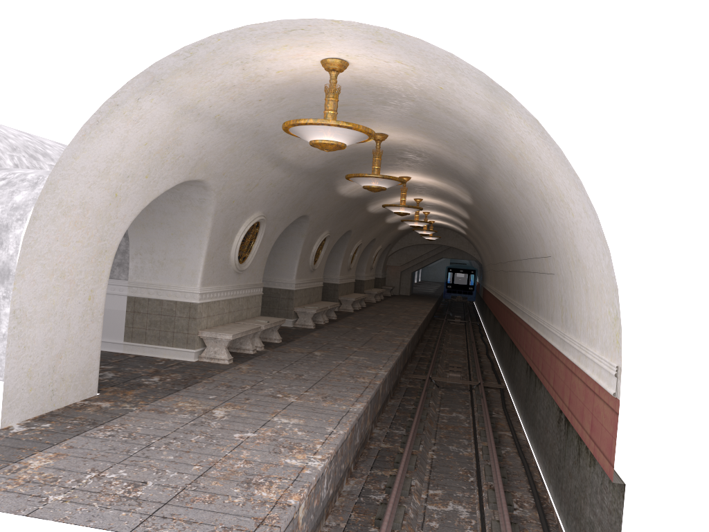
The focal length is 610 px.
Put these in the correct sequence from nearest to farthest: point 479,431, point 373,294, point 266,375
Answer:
point 266,375 < point 479,431 < point 373,294

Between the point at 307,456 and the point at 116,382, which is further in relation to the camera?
the point at 116,382

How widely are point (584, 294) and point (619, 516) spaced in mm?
2208

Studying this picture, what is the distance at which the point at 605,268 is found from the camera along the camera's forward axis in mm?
5275

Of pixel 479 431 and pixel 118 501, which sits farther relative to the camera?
pixel 479 431

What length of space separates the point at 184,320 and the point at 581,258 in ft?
21.7

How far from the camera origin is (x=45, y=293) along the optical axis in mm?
6397

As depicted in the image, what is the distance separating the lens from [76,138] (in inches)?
230

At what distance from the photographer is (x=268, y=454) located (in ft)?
19.2

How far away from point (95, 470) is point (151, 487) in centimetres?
61

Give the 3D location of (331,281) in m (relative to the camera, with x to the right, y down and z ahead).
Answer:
(-0.81, 0.56, 22.09)

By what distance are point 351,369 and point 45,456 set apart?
5.97 m

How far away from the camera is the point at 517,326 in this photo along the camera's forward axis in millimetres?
13665

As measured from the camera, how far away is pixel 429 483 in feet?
28.5

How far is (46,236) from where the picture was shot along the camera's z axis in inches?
244

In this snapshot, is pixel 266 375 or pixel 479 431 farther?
pixel 479 431

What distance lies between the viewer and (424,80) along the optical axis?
21.2ft

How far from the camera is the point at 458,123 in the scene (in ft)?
25.0

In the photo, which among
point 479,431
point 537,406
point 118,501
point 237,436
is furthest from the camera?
point 479,431

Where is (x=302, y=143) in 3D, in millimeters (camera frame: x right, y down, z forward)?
(-849, -1985, 9972)

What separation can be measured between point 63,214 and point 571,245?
533 cm

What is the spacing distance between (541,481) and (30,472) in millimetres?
6676

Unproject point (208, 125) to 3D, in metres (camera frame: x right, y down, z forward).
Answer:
(-1.79, -1.72, 7.50)
